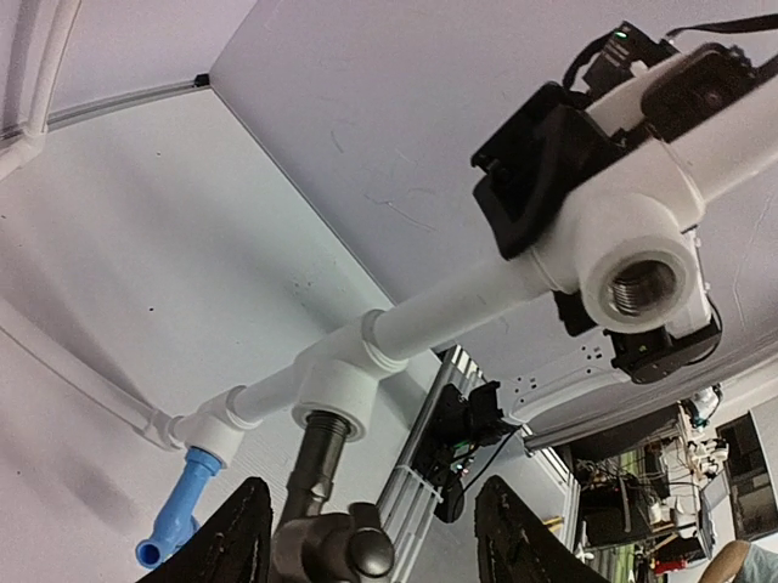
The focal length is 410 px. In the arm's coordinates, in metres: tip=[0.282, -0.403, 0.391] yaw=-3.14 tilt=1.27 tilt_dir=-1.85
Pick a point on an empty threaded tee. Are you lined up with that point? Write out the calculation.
Empty threaded tee: pixel (637, 286)
Going straight down, the gripper lands at: (156, 523)
Error right in the picture ≈ 0.046 m
Error up in the picture ≈ 0.051 m
Picture right, in the arm's axes = (cos(yaw), sin(yaw)) = (cos(-3.14), sin(-3.14)) = (-1.000, -0.002)
Picture up, in the arm's axes = (-sin(yaw), cos(yaw)) = (0.002, -1.000)
Move = error right × picture right + error up × picture up = 0.046 × (-1.000, -0.002) + 0.051 × (0.002, -1.000) = (-0.046, -0.051) m
Target = tip + move = (0.282, -0.403) + (-0.046, -0.051) = (0.236, -0.454) m
Distance to move = √((-0.046)² + (-0.051)²) = 0.069 m
Lined up (within 0.02 m)? 0.069 ≥ 0.02, so no
